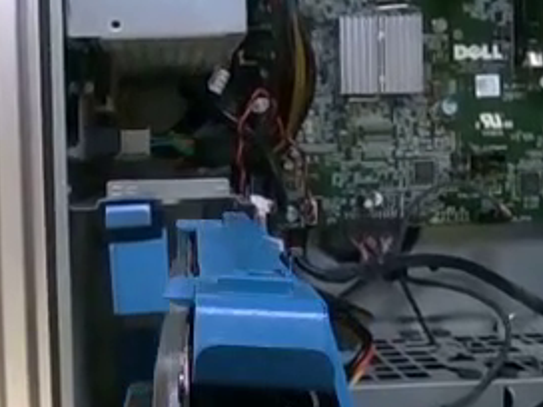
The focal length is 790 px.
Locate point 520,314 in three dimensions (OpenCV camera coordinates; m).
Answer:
(0.136, 0.061, 0.457)

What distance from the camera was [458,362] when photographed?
396mm

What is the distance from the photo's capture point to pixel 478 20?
0.437 metres

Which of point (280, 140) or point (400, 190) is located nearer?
point (280, 140)

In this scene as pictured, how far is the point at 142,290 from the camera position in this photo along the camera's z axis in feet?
0.928

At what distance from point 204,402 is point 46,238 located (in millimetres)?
166

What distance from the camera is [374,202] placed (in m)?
0.433

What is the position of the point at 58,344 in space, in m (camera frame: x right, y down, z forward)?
(-0.074, 0.049, 0.269)

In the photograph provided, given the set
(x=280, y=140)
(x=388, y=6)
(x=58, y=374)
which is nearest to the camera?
(x=58, y=374)

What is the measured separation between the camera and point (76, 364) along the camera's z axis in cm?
27.6

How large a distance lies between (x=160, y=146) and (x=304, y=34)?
0.082m

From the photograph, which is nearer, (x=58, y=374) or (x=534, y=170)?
(x=58, y=374)

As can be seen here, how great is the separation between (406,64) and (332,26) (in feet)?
0.143

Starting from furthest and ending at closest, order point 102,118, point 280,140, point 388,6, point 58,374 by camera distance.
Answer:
point 388,6 > point 280,140 > point 102,118 > point 58,374

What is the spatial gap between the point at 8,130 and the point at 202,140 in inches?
5.03

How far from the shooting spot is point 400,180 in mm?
436

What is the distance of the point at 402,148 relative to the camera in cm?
43.5

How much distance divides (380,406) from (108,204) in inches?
6.23

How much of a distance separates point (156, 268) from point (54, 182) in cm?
4.8

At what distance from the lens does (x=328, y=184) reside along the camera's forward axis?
430mm

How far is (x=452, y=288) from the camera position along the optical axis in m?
0.451

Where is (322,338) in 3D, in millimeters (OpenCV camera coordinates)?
(7, 20, 119)

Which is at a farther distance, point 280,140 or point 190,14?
point 280,140
